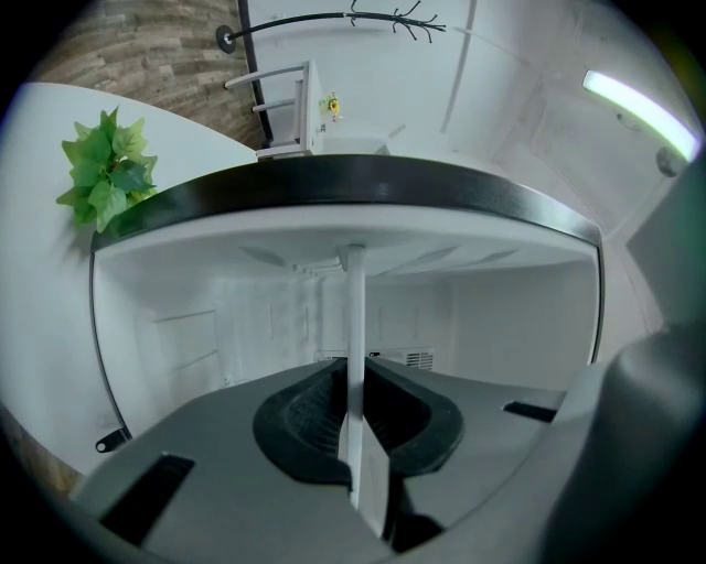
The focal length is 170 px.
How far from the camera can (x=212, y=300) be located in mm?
201

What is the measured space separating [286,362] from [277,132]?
7.880 ft

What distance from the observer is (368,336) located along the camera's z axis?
9.92 inches

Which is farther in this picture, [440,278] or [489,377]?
[440,278]

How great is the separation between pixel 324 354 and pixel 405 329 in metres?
0.134

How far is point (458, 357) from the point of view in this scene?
0.791ft

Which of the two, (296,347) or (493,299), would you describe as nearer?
(493,299)

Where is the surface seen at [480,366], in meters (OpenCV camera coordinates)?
(0.185, 0.126, 0.190)

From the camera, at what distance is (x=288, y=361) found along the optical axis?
24.3 cm

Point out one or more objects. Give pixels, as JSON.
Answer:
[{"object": "green plant", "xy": [108, 164]}]

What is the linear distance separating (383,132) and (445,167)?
2228 mm

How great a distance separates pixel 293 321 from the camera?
0.248 m

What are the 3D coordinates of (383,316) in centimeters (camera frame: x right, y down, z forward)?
(4.8, 5.8, 25.4)

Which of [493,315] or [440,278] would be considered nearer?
[493,315]

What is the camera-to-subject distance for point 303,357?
24.5cm

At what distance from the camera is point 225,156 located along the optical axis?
9.90 inches

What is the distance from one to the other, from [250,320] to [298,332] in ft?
0.268

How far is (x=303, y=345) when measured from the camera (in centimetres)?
24.7
